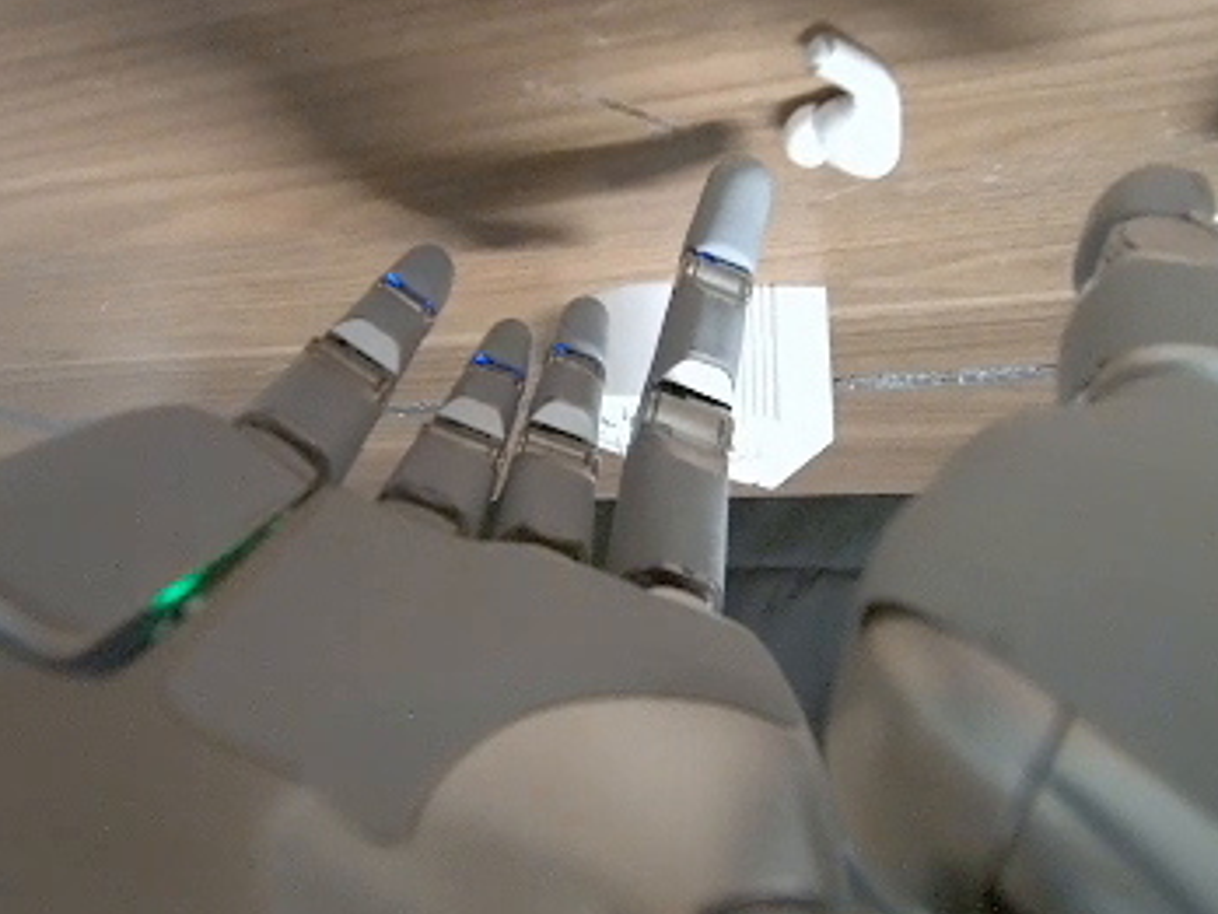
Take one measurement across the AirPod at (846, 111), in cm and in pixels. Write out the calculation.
Real size ≈ 2.5 cm
Edge pixels: (836, 165), (860, 45)
Apparent size = √((860 − 836)² + (165 − 45)²) = 122 px
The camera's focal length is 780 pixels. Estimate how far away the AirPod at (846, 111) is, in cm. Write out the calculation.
Distance from the camera = focal length × real size / apparent size = 780 × 2.5 / 122 = 16.0 cm
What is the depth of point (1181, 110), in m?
0.161
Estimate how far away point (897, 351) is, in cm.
29.4
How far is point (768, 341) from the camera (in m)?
0.240
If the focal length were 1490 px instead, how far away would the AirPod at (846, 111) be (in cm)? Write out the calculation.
Distance from the camera = focal length × real size / apparent size = 1490 × 2.5 / 122 = 30.5 cm
